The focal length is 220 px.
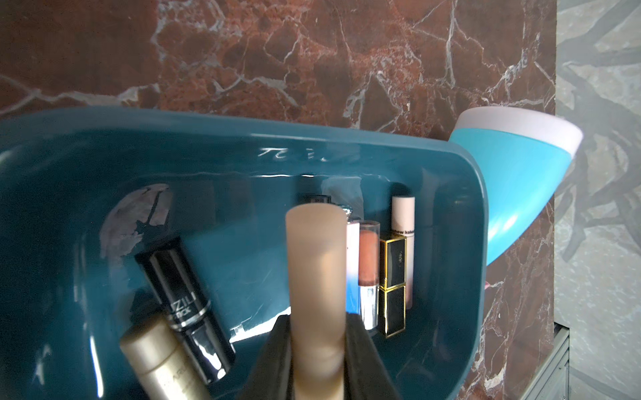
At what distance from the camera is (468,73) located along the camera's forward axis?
0.245 m

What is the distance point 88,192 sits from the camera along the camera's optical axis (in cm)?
9.9

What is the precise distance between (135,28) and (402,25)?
193 millimetres

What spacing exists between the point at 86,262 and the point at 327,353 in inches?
4.60

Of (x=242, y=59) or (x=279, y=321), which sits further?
(x=242, y=59)

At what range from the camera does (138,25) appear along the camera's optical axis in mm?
111

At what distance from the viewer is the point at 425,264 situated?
19.7 cm

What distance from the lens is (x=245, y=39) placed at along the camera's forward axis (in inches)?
5.31

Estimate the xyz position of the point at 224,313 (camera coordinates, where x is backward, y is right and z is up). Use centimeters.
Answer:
(-13.9, -5.9, -6.7)

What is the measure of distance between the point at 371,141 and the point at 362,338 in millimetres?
74

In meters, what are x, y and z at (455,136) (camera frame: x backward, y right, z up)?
(-0.197, 0.120, 0.052)

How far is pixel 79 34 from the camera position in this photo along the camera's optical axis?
4.01 inches

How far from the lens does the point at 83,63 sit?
10.3 cm

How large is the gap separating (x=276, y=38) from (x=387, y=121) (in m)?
0.105

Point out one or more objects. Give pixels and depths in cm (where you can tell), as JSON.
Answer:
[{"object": "black tube", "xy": [184, 294], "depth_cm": 11.2}, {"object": "gold tube", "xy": [163, 363], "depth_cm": 11.1}, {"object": "beige lipstick", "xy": [317, 277]}]

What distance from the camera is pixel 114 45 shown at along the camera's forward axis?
0.108 m

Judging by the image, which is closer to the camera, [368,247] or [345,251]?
[345,251]

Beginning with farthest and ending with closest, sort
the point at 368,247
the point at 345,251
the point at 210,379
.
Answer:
the point at 368,247 → the point at 210,379 → the point at 345,251
